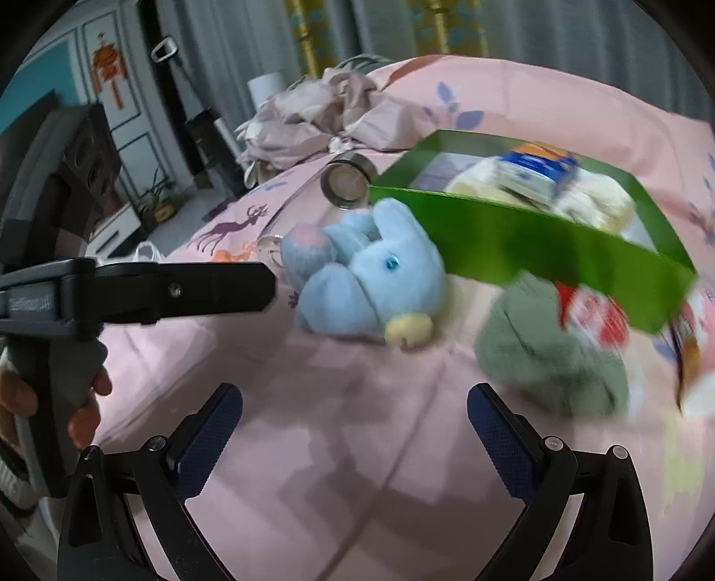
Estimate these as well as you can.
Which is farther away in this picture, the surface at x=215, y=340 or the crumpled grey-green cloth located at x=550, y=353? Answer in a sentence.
Between the surface at x=215, y=340 and the crumpled grey-green cloth located at x=550, y=353, the one lying at greater depth is the surface at x=215, y=340.
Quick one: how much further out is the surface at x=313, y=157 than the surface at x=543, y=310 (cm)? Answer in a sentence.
Behind the surface at x=543, y=310, at a greater camera distance, sits the surface at x=313, y=157, by 33.6 cm.
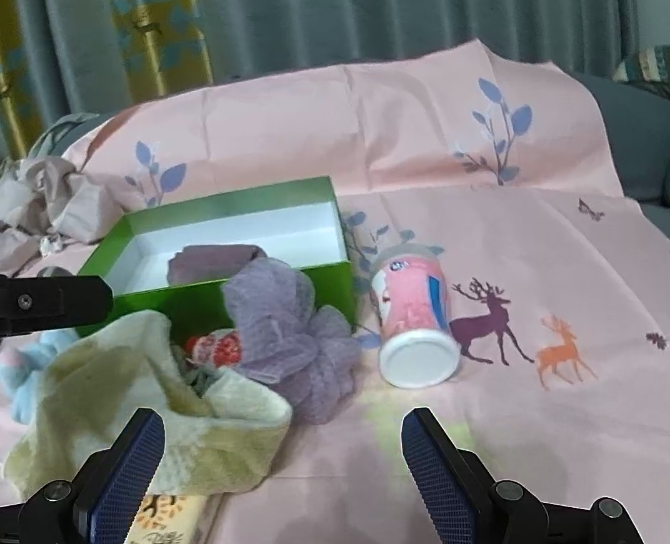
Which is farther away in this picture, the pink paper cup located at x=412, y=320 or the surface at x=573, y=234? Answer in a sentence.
Between the pink paper cup located at x=412, y=320 and the surface at x=573, y=234, the one lying at greater depth is the surface at x=573, y=234.
